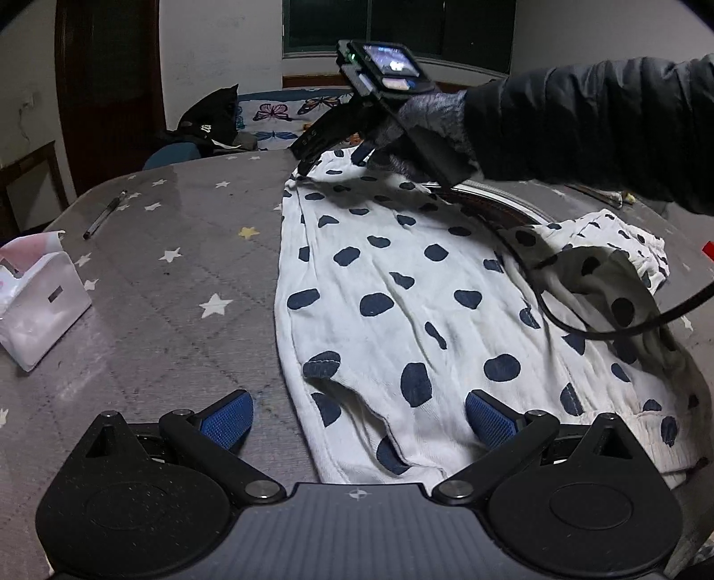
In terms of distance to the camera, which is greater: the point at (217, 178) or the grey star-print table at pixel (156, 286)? the point at (217, 178)
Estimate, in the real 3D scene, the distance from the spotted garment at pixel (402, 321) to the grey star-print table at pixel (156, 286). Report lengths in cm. 20.0 cm
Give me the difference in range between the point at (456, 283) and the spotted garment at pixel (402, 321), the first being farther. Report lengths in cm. 3.9 cm
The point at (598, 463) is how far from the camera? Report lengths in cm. 5.8 cm
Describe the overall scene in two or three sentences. A white garment with dark spots lies spread over a grey surface patterned with stars. A dark-sleeved arm with a gloved hand reaches in from the right with a handheld device that has a lit screen and a black cable. A pale packet and a pen-like object lie on the left, with a dark bag and a butterfly-patterned item in the background.
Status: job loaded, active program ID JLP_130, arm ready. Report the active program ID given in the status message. JLP_130
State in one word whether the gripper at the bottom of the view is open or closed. Open
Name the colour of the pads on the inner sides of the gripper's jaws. Blue
